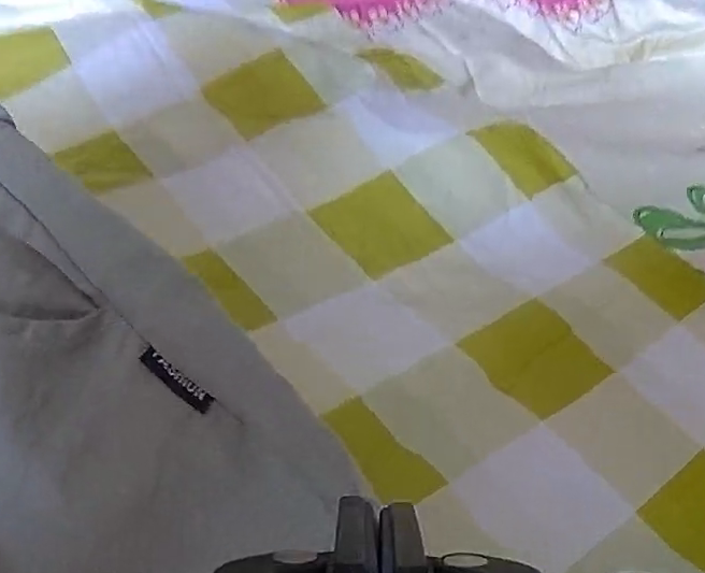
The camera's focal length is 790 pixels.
(1) camera to the spot at (312,251) distance pls
Roughly is fine.
Solution: about 16 inches
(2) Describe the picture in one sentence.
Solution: A grey garment with a small black label lies on a green and white checked cloth, with the tips of a dark gripper at the bottom edge.
(3) What's the depth of the bedsheet seen at (413,185) in this frame? Roughly is fine.
Solution: about 17 inches
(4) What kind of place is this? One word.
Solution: Bed
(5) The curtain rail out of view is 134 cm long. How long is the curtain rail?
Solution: The curtain rail is 134 cm long.
(6) Is the spot at (357,452) nearer than 5.5 inches to the camera or not?
Solution: nope
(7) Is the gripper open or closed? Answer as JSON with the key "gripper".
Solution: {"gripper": "closed"}
